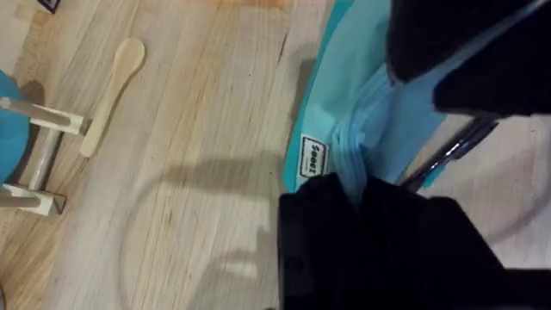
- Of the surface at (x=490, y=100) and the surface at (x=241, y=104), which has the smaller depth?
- It looks like the surface at (x=490, y=100) is nearer.
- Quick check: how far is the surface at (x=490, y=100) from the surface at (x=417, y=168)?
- I get 6.7 in.
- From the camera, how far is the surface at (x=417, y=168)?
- Estimated at 10.3 in.
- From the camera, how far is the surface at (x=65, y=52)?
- 11.1 in from the camera.
